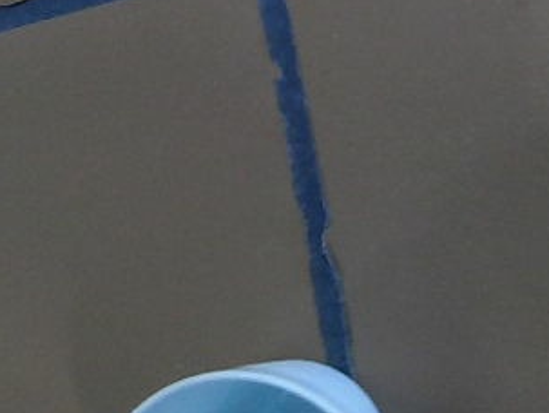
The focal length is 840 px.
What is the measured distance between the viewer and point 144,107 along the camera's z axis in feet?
0.96

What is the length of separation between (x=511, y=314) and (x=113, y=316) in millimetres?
132

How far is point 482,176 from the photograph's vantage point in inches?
10.60

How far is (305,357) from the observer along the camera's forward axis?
0.28m

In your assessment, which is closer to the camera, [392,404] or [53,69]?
[392,404]

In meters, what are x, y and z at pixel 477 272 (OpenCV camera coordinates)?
(0.063, 0.020, 0.269)

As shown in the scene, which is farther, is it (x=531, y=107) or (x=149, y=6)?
(x=149, y=6)

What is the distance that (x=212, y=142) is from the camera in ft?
0.94

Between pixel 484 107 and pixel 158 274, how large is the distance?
0.12m

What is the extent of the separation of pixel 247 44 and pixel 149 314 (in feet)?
0.32

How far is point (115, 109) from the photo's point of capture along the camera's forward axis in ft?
0.97

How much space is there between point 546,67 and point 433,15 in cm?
3.9

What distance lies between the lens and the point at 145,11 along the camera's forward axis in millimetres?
293

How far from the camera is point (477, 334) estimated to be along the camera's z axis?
0.883ft

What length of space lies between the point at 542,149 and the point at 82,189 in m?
0.16

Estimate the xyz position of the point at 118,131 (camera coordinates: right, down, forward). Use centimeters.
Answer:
(-5.5, -2.7, 29.4)

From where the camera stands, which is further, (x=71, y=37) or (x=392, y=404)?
(x=71, y=37)

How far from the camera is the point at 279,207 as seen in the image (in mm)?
282

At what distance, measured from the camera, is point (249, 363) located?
283 mm

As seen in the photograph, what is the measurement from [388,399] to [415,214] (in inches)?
2.33

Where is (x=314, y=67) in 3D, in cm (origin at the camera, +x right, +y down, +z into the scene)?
(1.3, -4.7, 28.0)
